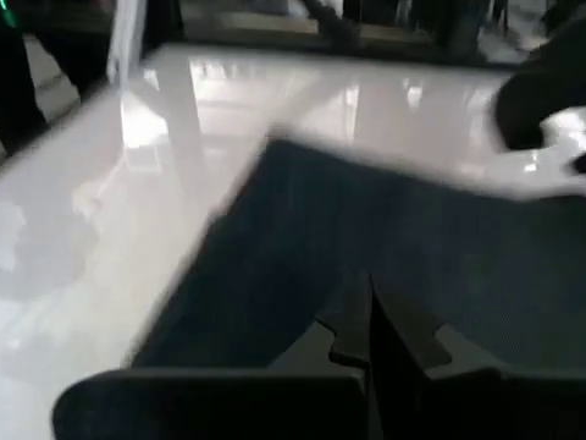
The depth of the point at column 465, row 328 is 196 millimetres.
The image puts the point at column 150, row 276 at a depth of 221 millimetres.
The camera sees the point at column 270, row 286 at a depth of 218 millimetres.
